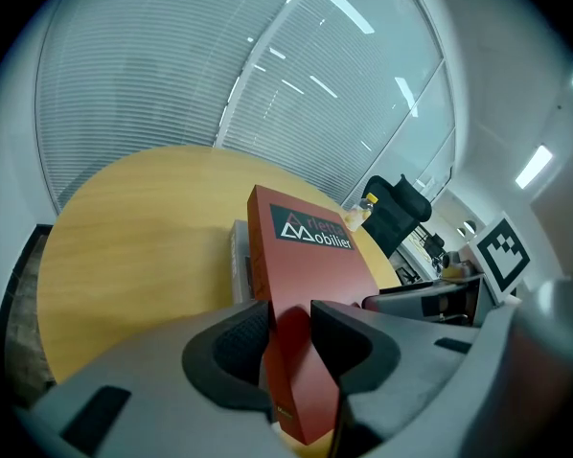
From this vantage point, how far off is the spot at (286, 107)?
It's roughly 59 cm from the lens.
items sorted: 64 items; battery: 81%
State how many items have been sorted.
64 items
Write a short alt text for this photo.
A wide-angle view of a robotic gripper at a red box-like object labelled "Mobilier" on a wooden table in an office.
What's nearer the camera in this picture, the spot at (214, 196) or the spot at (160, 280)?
The spot at (160, 280) is closer.
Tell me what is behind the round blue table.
The table is light wood-coloured, not blue; behind it are glass panels with blinds.
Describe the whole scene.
A gripper with black fingertips is at a red, box-like object on a light wooden table with a rounded edge. Behind the table are glass panels with horizontal blinds, and a black office chair stands to the right. A small bottle with a yellow cap and a black-and-white square marker are also visible.
